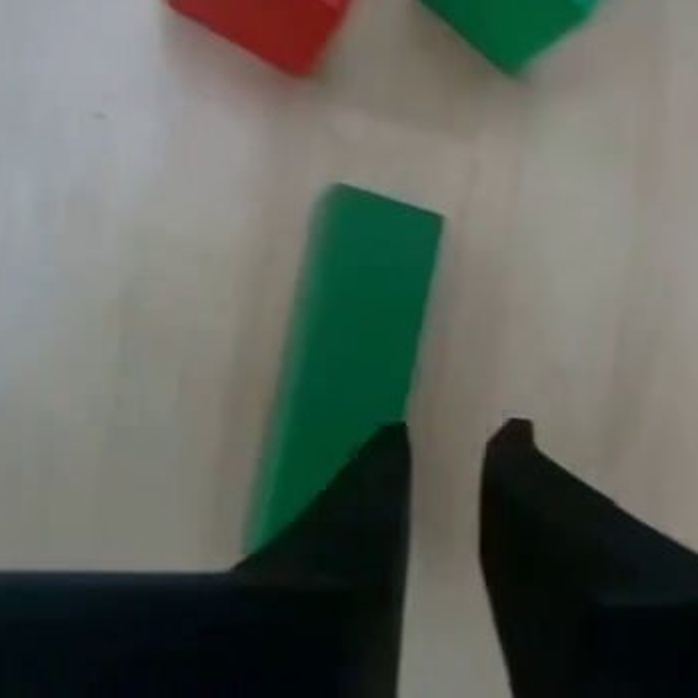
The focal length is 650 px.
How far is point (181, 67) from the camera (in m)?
0.125
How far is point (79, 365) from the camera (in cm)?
12.0
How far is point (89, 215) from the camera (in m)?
0.120
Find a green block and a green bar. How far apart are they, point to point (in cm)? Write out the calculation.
Green block: at (509, 17), depth ≈ 13.0 cm
Green bar: at (349, 339), depth ≈ 11.7 cm
Offset across the image ≈ 7.3 cm
Depth offset = 13.0 - 11.7 = 1.3 cm
Total distance = sqrt(offset across the image^2 + depth offset^2) = sqrt(7.3^2 + 1.3^2) = 7.4 cm
